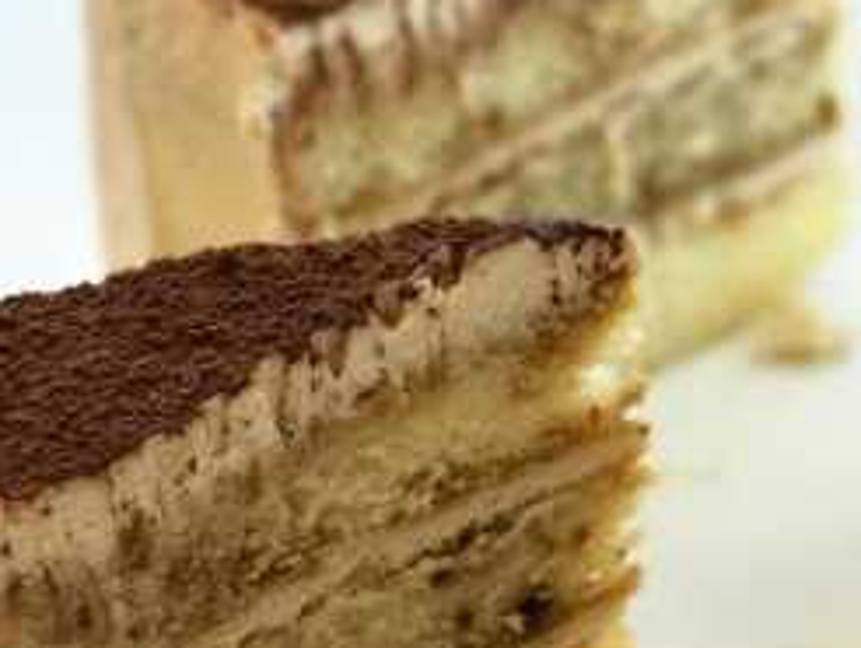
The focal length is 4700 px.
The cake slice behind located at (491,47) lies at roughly 61.8 cm from the camera.
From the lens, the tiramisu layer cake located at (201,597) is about 51.7 cm away.
